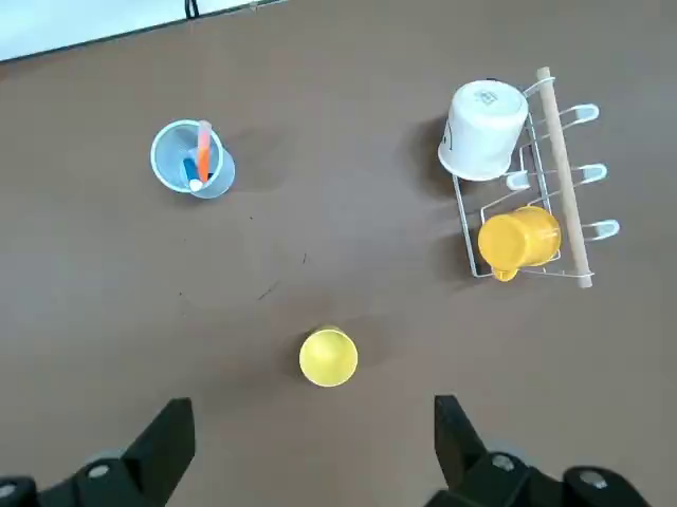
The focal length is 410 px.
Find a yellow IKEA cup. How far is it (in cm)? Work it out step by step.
Pixel: (327, 356)
Edge pixels: (307, 378), (349, 337)
Apparent size = √((349 - 307)² + (378 - 337)²) = 59 px
True size ≈ 8.4 cm
Distance from the camera = focal length × true size / apparent size = 410 × 8.4 / 59 = 58.4 cm
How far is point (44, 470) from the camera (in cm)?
61.3
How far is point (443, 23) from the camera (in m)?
0.610
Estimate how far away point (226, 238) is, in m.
0.610
